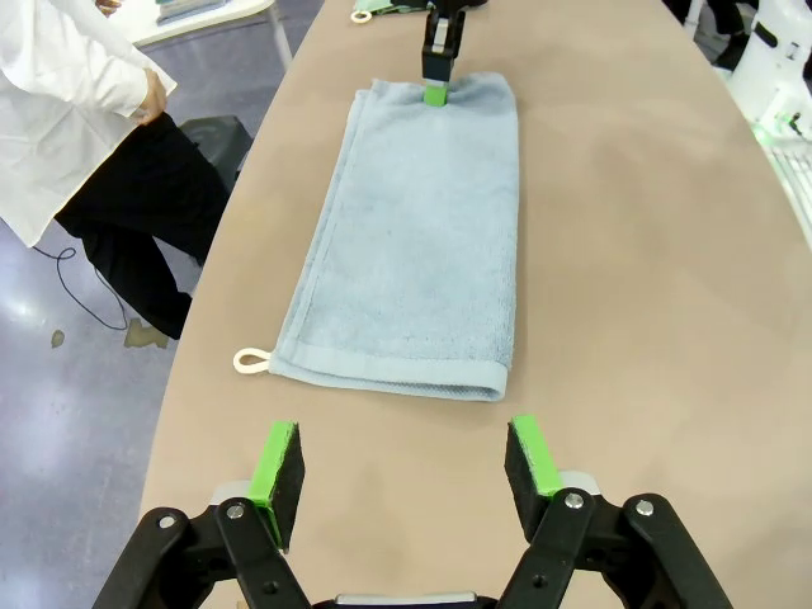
[request] Sorting the image centre and the stool near column 221, row 138 by x descending, which comes first, the object or the centre?
(A) the centre
(B) the object
[reply] (A)
[request] Drag the stool near column 221, row 138 horizontally toward the nearest side edge of the frame. Which of its sides is at the back, right or left?
(A) left
(B) right
[reply] (B)
